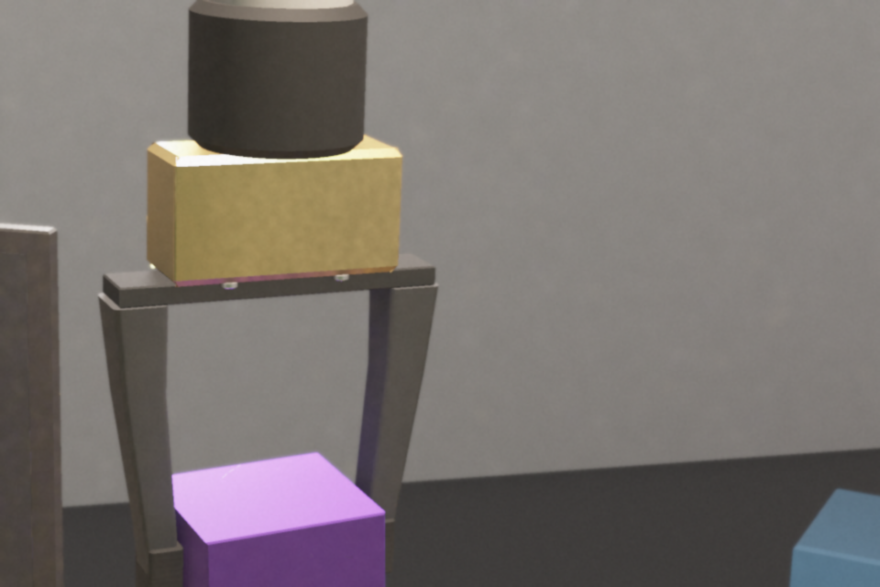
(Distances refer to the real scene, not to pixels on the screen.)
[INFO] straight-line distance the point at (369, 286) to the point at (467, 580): 331 cm
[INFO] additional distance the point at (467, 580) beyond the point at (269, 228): 328 cm
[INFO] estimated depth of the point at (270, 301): 413 cm
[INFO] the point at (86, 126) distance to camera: 391 cm
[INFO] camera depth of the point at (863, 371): 462 cm
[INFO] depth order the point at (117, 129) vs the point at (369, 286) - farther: The point at (117, 129)
